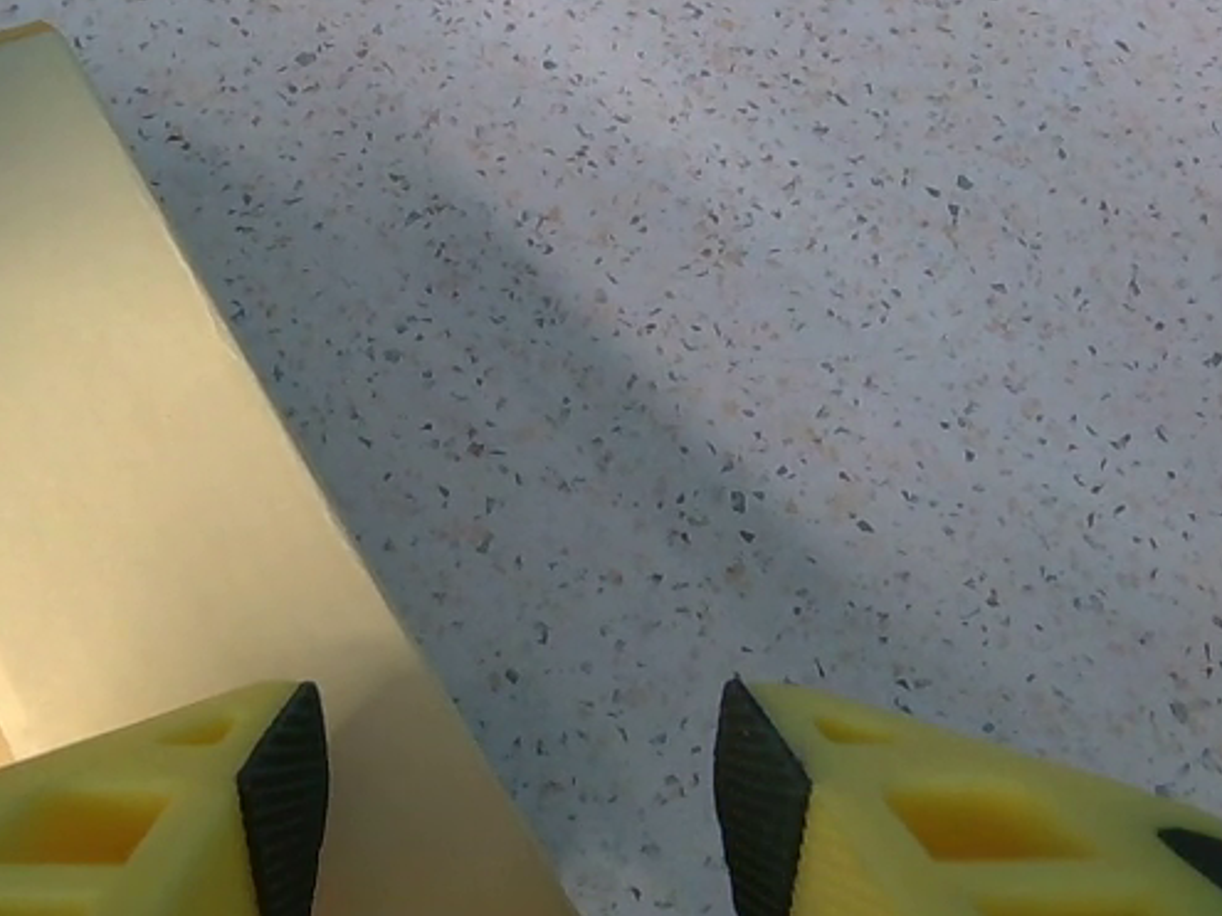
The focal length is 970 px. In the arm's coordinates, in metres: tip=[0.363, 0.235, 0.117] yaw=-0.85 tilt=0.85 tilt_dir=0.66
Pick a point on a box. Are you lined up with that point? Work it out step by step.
Box: at (117, 546)
Going straight down, the gripper lands at: (515, 734)
Gap right in the image ≈ -0.043 m
Gap up in the image ≈ 0.019 m
Image right, in the arm's axes = (cos(yaw), sin(yaw)) = (cos(-0.85), sin(-0.85)) = (0.660, -0.751)
Image up, in the arm's axes = (-sin(yaw), cos(yaw)) = (0.751, 0.660)
Move = gap right · image right + gap up · image up = -0.043 · (0.660, -0.751) + 0.019 · (0.751, 0.660) = (-0.014, 0.045) m
Goal = tip + move = (0.363, 0.235) + (-0.014, 0.045) = (0.349, 0.280) m
Distance to move = √((-0.014)² + 0.045²) = 0.047 m
Lined up (within 0.02 m)? 0.047 ≥ 0.02, so no
